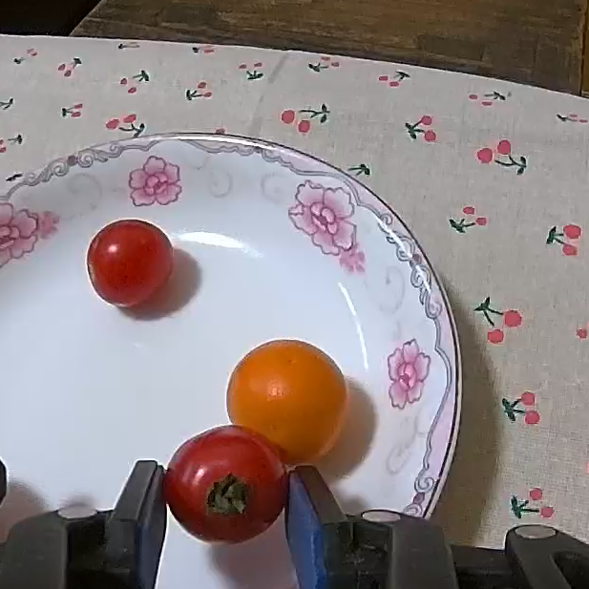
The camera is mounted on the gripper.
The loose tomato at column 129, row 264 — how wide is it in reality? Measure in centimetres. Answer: 2.8 centimetres
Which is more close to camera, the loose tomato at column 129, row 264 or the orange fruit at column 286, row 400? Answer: The orange fruit
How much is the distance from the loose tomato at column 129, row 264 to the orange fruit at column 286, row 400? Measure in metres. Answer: 0.074 metres
